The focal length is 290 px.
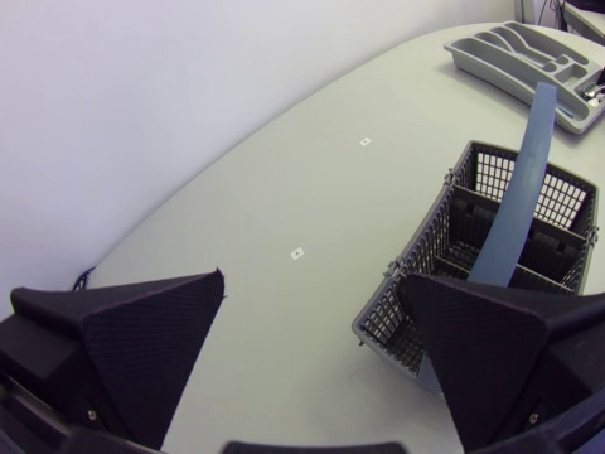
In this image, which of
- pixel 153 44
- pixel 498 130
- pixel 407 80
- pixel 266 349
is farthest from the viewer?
pixel 407 80

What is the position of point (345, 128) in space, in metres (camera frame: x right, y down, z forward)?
(0.084, -0.192, 0.528)

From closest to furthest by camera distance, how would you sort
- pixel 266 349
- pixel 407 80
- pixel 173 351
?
pixel 173 351
pixel 266 349
pixel 407 80

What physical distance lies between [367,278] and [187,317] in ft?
0.963

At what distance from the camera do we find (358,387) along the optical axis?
274 mm

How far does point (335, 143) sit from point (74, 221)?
0.675 metres

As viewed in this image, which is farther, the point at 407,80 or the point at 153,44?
the point at 407,80

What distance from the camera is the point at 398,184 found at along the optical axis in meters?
0.403

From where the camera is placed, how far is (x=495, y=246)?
0.109 meters

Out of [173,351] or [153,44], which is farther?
[153,44]

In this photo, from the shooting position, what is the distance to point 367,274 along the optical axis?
1.142 ft

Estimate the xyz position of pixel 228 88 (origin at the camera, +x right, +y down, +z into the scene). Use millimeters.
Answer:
(-171, -310, 581)

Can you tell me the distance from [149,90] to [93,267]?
52.6 cm

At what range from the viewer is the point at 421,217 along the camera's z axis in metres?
0.357

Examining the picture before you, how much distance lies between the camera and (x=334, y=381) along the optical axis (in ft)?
0.947

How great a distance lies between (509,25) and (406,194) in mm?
607

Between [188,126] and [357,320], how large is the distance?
0.576 metres

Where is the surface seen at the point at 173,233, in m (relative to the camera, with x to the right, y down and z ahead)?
(-0.277, 0.018, 0.570)

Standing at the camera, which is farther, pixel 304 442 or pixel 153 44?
pixel 153 44

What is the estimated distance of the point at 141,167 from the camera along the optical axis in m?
0.593

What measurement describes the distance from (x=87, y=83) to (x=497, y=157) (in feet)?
2.339

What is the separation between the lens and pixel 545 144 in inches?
4.23

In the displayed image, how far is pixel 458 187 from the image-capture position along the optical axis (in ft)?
0.773
